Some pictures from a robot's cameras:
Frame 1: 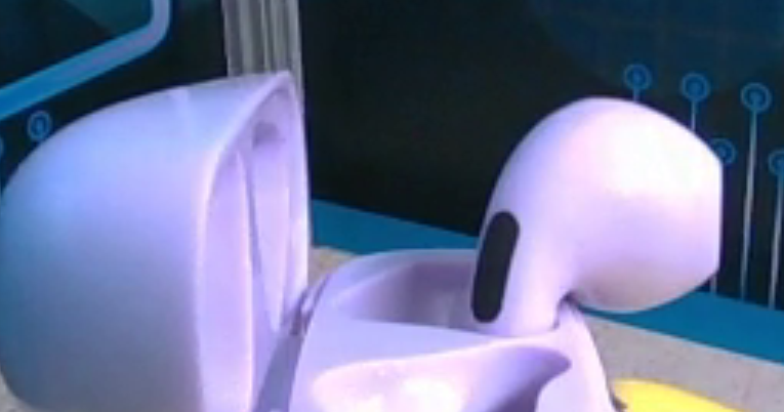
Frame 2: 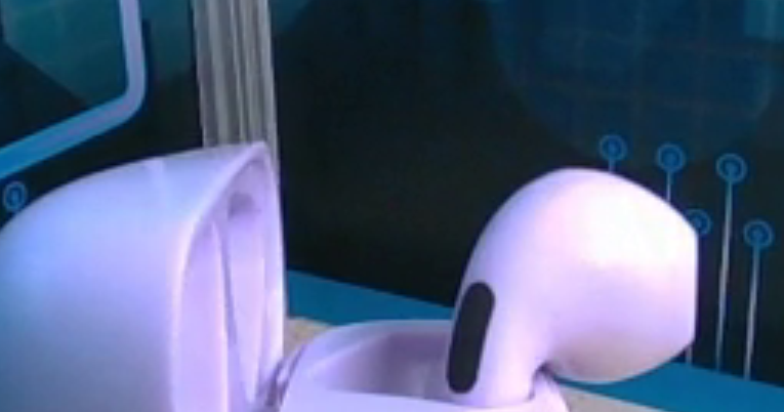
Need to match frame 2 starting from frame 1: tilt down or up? up
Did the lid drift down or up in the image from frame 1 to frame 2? down
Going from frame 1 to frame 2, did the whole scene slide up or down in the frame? down
